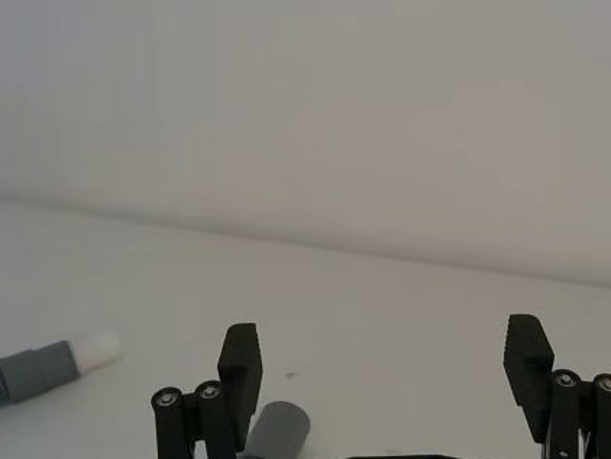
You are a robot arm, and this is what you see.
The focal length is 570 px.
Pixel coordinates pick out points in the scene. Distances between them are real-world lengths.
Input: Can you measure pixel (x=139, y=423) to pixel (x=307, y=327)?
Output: 128 millimetres
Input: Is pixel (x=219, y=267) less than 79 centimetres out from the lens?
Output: yes
